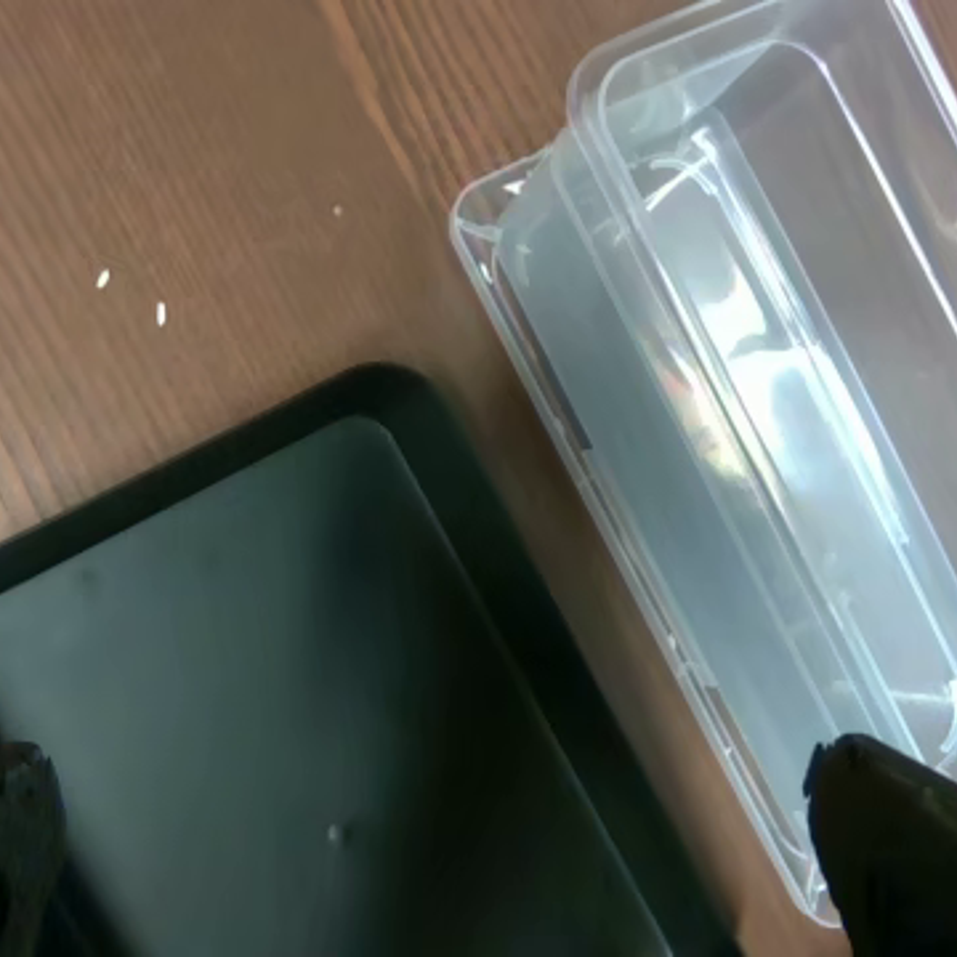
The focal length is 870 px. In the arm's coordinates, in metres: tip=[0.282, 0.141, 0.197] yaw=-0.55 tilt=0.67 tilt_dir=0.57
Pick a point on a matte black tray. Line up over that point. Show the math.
Matte black tray: pixel (272, 647)
Where the gripper would land: (222, 658)
Offset right in the image ≈ 0.017 m
Offset up in the image ≈ 0.003 m
Image right, in the arm's axes = (cos(yaw), sin(yaw)) = (cos(-0.55), sin(-0.55)) = (0.853, -0.523)
Image up, in the arm's axes = (-sin(yaw), cos(yaw)) = (0.523, 0.853)
Move = offset right × image right + offset up × image up = 0.017 × (0.853, -0.523) + 0.003 × (0.523, 0.853) = (0.016, -0.006) m
Target = tip + move = (0.282, 0.141) + (0.016, -0.006) = (0.298, 0.135) m
Length of the move = √(0.016² + (-0.006)²) = 0.017 m
Lined up already (within 0.02 m)? 0.017 < 0.02, so yes
